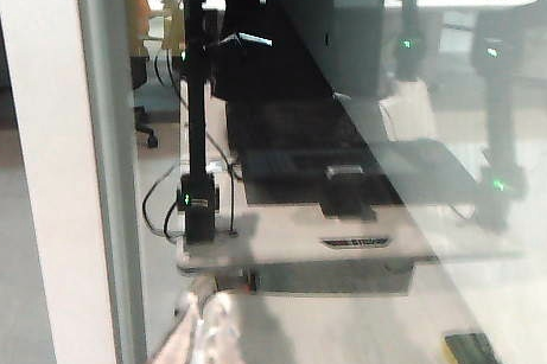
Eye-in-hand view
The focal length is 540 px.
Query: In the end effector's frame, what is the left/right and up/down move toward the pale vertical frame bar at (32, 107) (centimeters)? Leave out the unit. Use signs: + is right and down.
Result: (-11, 6)
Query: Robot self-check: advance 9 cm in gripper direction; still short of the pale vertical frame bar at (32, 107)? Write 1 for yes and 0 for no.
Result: 1
